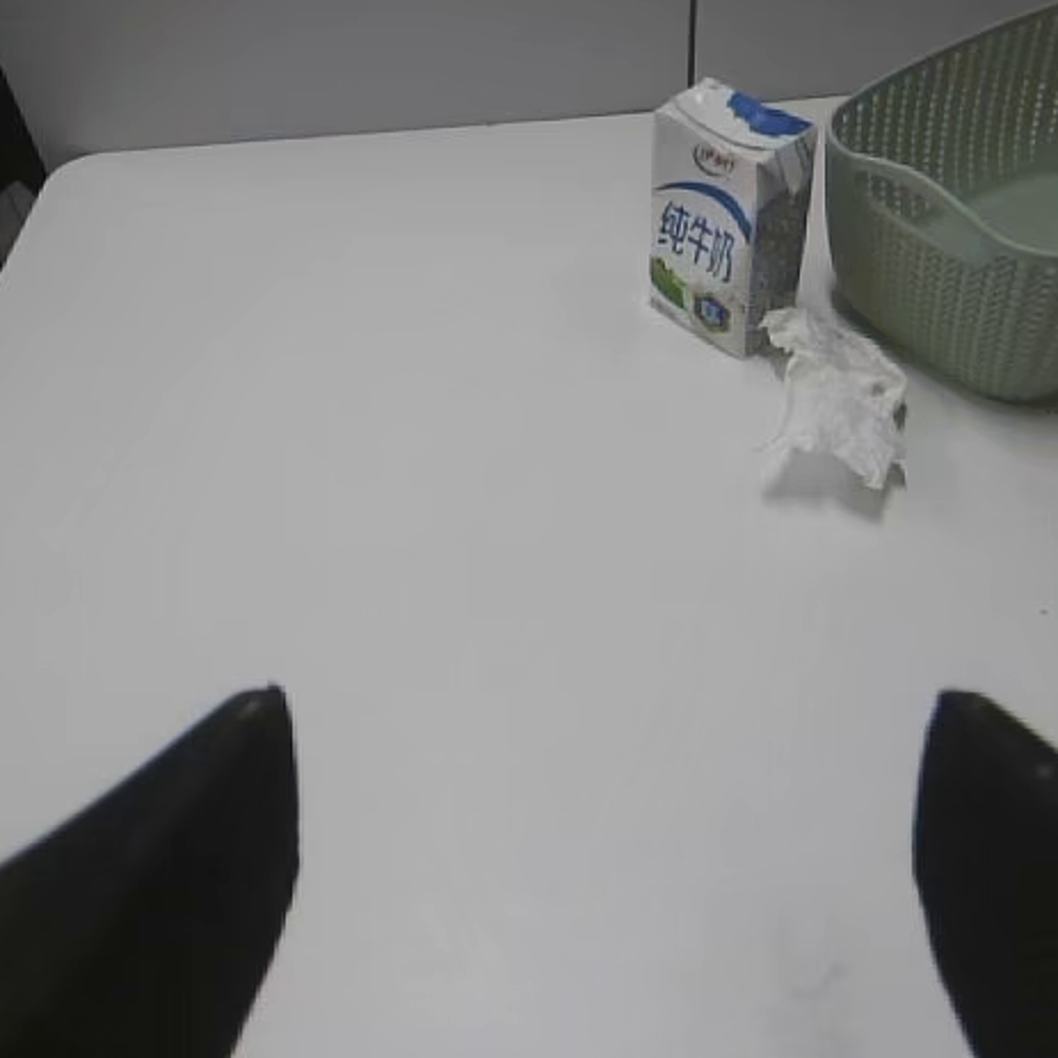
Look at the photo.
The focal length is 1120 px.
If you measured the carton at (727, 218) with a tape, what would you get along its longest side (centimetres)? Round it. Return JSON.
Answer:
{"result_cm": 11}
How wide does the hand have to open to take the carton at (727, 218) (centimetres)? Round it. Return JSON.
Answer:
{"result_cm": 7}
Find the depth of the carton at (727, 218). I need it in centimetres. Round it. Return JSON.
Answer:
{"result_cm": 49}
